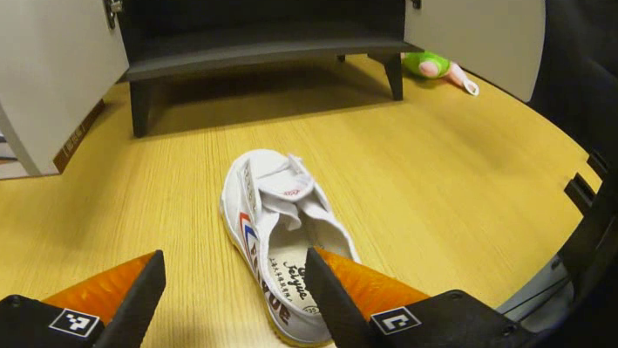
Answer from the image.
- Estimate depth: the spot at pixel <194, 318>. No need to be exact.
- 0.19 m.
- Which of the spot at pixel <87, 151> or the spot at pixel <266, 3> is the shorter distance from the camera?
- The spot at pixel <87, 151> is closest.
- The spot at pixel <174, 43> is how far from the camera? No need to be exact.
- 0.39 m, roughly.
